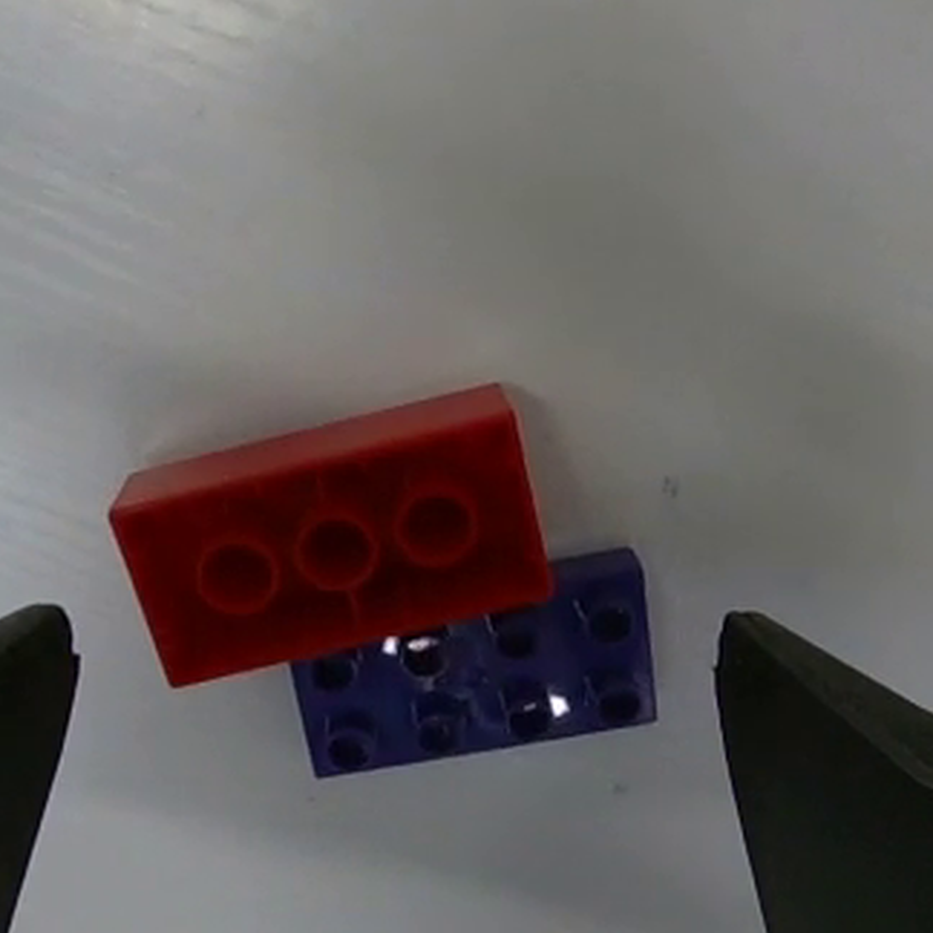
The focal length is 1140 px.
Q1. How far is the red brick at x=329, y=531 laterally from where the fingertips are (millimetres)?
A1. 11 mm left, roughly.

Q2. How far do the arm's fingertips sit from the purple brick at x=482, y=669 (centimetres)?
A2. 4.9 cm from the fingertips.

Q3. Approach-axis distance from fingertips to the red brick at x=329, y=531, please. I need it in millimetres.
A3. 27 mm forward.

